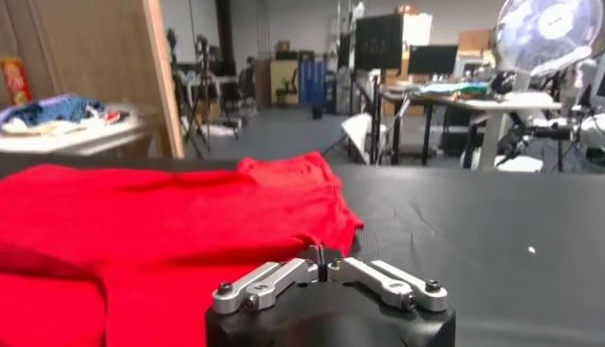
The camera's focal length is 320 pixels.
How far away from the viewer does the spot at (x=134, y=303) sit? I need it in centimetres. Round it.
22
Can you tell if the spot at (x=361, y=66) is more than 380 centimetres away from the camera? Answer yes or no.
no
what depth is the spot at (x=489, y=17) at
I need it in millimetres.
5870
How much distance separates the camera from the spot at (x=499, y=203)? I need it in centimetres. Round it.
38
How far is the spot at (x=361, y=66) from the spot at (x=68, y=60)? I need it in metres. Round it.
1.59
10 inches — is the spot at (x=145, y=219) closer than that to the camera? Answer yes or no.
no
